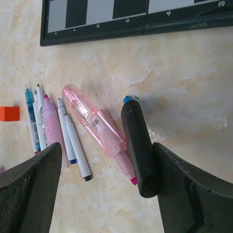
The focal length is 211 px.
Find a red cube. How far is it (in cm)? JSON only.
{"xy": [8, 113], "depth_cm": 34.6}
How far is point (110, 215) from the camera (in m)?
0.22
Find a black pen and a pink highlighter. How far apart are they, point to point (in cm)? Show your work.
Black pen: pixel (139, 145), depth: about 14.1 cm
Pink highlighter: pixel (98, 124), depth: about 20.8 cm
Difference across the image: about 3.4 cm
Depth difference = 20.8 - 14.1 = 6.7 cm
Straight-line distance = sqrt(difference across the image^2 + depth difference^2) = sqrt(3.4^2 + 6.7^2) = 7.5 cm
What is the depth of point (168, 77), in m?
0.17
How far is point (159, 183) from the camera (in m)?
0.12
